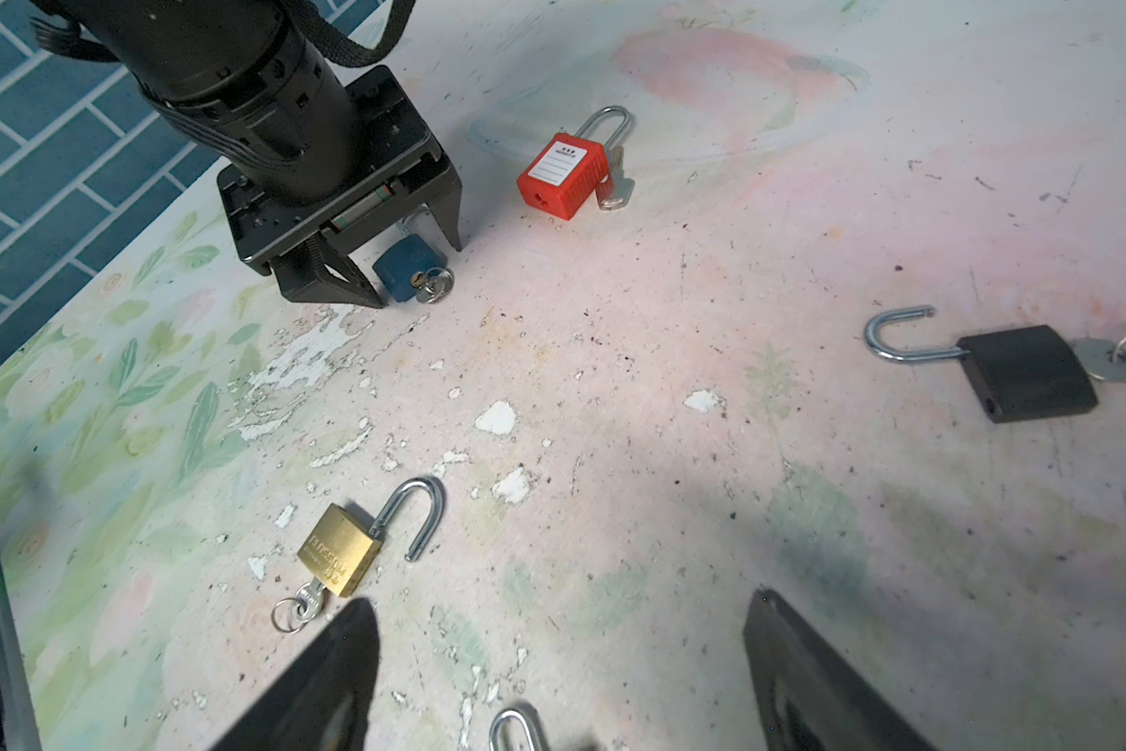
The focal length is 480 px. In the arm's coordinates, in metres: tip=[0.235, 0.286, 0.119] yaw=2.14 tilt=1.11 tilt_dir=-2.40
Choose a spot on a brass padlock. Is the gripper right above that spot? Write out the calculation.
Brass padlock: pixel (340, 550)
Going straight down, the gripper lands at: (643, 659)
Error right in the image: about -0.137 m
Error up in the image: about 0.044 m
Image right, in the arm's axes = (cos(yaw), sin(yaw)) = (cos(2.14), sin(2.14)) = (-0.539, 0.842)
Image up, in the arm's axes = (-sin(yaw), cos(yaw)) = (-0.842, -0.539)
Move = error right * image right + error up * image up = -0.137 * (-0.539, 0.842) + 0.044 * (-0.842, -0.539) = (0.037, -0.139) m
New position = tip + move = (0.235, 0.286) + (0.037, -0.139) = (0.272, 0.147) m
Length of the move = sqrt(0.037^2 + (-0.139)^2) = 0.144 m
Lined up (within 0.02 m)? 0.144 >= 0.02, so no
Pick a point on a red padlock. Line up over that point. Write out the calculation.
Red padlock: pixel (569, 169)
Going straight down, the gripper lands at: (643, 659)
Error right in the image: about -0.014 m
Error up in the image: about 0.237 m
Image right, in the arm's axes = (cos(yaw), sin(yaw)) = (cos(2.14), sin(2.14)) = (-0.539, 0.842)
Image up, in the arm's axes = (-sin(yaw), cos(yaw)) = (-0.842, -0.539)
Move = error right * image right + error up * image up = -0.014 * (-0.539, 0.842) + 0.237 * (-0.842, -0.539) = (-0.192, -0.140) m
New position = tip + move = (0.235, 0.286) + (-0.192, -0.140) = (0.043, 0.146) m
Length of the move = sqrt((-0.192)^2 + (-0.140)^2) = 0.238 m
Lined up before the move (within 0.02 m)? 0.238 >= 0.02, so no
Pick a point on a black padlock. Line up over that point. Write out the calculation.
Black padlock: pixel (1021, 365)
Going straight down, the gripper lands at: (643, 659)
Error right in the image: about 0.149 m
Error up in the image: about 0.080 m
Image right, in the arm's axes = (cos(yaw), sin(yaw)) = (cos(2.14), sin(2.14)) = (-0.539, 0.842)
Image up, in the arm's axes = (-sin(yaw), cos(yaw)) = (-0.842, -0.539)
Move = error right * image right + error up * image up = 0.149 * (-0.539, 0.842) + 0.080 * (-0.842, -0.539) = (-0.148, 0.082) m
New position = tip + move = (0.235, 0.286) + (-0.148, 0.082) = (0.087, 0.368) m
Length of the move = sqrt((-0.148)^2 + 0.082^2) = 0.169 m
Lined up before the move (within 0.02 m)? 0.169 >= 0.02, so no
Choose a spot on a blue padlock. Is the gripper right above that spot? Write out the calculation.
Blue padlock: pixel (407, 258)
Going straight down, the gripper lands at: (643, 659)
Error right in the image: about -0.124 m
Error up in the image: about 0.205 m
Image right, in the arm's axes = (cos(yaw), sin(yaw)) = (cos(2.14), sin(2.14)) = (-0.539, 0.842)
Image up, in the arm's axes = (-sin(yaw), cos(yaw)) = (-0.842, -0.539)
Move = error right * image right + error up * image up = -0.124 * (-0.539, 0.842) + 0.205 * (-0.842, -0.539) = (-0.106, -0.215) m
New position = tip + move = (0.235, 0.286) + (-0.106, -0.215) = (0.129, 0.071) m
Length of the move = sqrt((-0.106)^2 + (-0.215)^2) = 0.240 m
Lined up (within 0.02 m)? 0.240 >= 0.02, so no
